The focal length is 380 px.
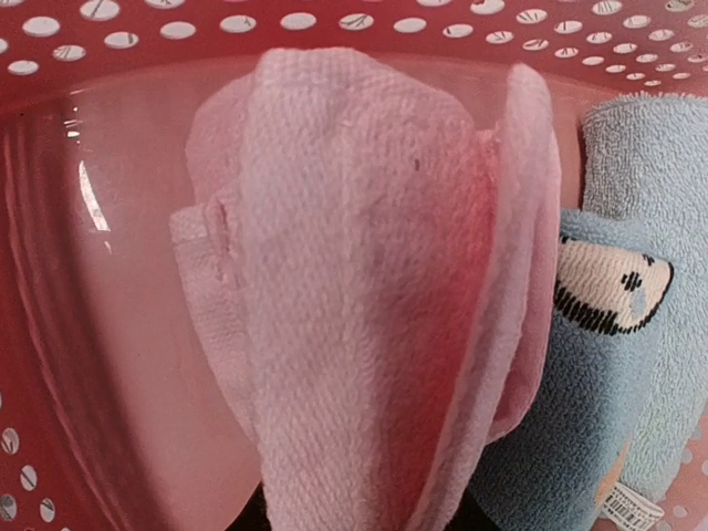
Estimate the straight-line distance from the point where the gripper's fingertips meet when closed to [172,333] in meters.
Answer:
0.066

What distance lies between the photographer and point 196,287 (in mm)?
91

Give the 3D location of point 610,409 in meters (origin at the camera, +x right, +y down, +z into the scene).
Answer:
(0.069, 0.040, 0.081)

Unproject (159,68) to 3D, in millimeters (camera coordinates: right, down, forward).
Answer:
(-57, -57, 90)

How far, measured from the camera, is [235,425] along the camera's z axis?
11.3 cm

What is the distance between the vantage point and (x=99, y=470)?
102 millimetres

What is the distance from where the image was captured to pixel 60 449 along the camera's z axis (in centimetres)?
9.7

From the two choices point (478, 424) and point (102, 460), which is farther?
point (102, 460)

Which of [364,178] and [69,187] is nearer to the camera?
[364,178]

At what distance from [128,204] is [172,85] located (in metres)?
0.037

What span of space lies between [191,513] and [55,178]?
0.423ft

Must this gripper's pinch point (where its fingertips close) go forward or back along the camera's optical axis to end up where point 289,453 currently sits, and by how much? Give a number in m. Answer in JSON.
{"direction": "back", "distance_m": 0.039}

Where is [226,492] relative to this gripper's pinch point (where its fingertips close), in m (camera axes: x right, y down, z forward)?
(-0.049, 0.033, 0.023)

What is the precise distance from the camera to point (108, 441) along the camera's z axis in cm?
10.2

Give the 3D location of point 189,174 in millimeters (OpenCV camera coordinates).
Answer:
(-46, -25, 96)

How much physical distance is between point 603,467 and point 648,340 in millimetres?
40

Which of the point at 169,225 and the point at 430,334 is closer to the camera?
the point at 430,334

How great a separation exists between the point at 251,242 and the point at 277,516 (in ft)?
0.153

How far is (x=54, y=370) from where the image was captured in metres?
0.094

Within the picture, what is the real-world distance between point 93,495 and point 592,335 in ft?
0.582

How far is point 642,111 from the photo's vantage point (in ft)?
0.311

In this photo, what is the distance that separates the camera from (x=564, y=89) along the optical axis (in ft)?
0.409

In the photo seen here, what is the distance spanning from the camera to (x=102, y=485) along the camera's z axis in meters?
0.103

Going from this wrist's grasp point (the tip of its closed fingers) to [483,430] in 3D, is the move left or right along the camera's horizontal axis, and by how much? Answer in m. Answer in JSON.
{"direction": "right", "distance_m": 0.021}

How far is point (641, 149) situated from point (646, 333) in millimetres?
61
